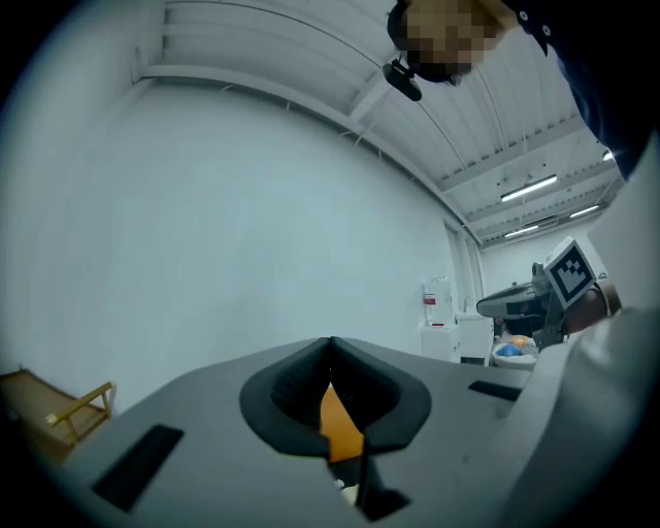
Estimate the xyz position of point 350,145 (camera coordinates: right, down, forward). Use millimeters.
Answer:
(242, -1326, 1501)

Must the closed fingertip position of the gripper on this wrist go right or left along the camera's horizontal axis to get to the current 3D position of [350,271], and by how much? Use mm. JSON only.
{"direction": "right", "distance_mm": 141}

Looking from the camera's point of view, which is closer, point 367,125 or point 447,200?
point 367,125

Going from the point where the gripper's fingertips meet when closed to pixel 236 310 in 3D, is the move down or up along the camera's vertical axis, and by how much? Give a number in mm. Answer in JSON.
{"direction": "down", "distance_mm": 178}

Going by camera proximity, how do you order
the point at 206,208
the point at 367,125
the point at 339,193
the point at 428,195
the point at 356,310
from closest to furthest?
the point at 206,208 → the point at 356,310 → the point at 339,193 → the point at 367,125 → the point at 428,195

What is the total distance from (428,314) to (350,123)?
218.7 centimetres

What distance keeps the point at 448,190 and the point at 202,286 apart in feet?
10.940

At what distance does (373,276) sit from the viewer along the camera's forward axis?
1177 millimetres

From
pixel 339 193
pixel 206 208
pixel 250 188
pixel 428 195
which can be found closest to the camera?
pixel 206 208

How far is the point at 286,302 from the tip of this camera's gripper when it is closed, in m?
0.751

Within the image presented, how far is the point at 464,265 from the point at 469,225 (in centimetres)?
114.1

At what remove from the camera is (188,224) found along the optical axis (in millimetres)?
616

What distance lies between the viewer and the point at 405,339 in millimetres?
1203

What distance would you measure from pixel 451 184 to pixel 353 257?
8.221 ft

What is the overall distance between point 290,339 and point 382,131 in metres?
2.356

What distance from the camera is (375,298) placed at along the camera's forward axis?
1.136 m

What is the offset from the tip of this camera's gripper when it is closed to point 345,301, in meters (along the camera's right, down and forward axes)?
(0.106, 0.199, 0.886)

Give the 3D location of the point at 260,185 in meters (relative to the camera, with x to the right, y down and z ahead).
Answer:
(-0.427, -0.491, 0.869)

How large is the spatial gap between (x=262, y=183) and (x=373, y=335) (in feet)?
4.228

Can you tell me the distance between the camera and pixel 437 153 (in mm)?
1706

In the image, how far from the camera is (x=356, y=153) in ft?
4.992

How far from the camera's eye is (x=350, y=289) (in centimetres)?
103.4

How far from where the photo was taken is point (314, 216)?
1.026 metres

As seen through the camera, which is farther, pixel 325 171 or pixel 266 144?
pixel 325 171

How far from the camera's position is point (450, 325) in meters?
1.191

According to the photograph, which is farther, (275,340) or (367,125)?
(367,125)

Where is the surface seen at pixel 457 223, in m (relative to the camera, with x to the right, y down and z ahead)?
(2.937, -0.914, 2.895)
